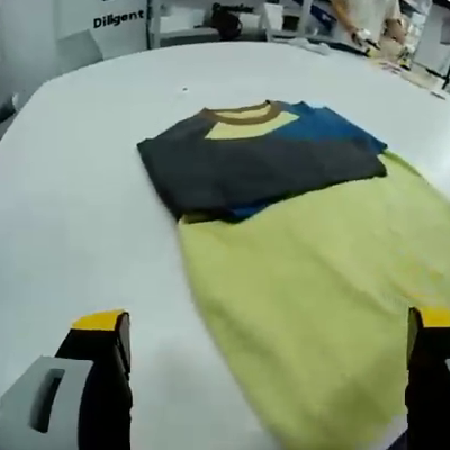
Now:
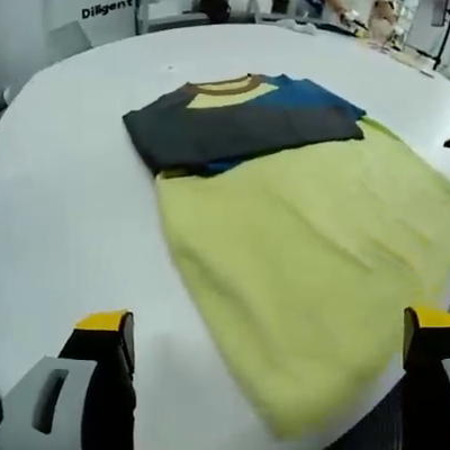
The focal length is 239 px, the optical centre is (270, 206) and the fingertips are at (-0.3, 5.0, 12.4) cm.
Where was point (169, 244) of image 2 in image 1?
[192, 291]
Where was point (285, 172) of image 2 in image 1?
[309, 215]
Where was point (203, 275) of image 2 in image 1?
[229, 327]
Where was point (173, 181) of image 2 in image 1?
[196, 226]
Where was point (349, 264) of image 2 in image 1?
[368, 307]
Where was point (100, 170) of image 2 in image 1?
[115, 205]
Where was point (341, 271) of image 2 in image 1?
[360, 314]
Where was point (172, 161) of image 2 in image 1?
[194, 203]
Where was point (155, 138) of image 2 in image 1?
[174, 175]
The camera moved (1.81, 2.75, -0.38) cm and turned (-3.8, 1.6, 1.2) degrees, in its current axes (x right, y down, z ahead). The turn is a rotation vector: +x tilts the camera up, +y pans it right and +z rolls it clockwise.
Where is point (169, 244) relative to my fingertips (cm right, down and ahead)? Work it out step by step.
Match in image 1: (192, 291)
Lens distortion: too large to triangulate
Estimated depth ≈ 17.3 cm
Right of the camera ≈ -7.9 cm
Down from the camera ≈ 3.0 cm
Offset = (right, down, depth) − fingertips = (-7.9, 3.0, 17.3) − (-0.3, 5.0, 12.4) = (-7.6, -2.0, 4.9) cm
If I closed now, would that point be between the fingertips? no
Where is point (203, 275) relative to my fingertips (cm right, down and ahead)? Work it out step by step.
Match in image 1: (229, 327)
Lens distortion: too large to triangulate
Estimated depth ≈ 16.2 cm
Right of the camera ≈ -4.9 cm
Down from the camera ≈ 4.9 cm
Offset = (right, down, depth) − fingertips = (-4.9, 4.9, 16.2) − (-0.3, 5.0, 12.4) = (-4.6, -0.1, 3.8) cm
If I closed now, would that point be between the fingertips? no
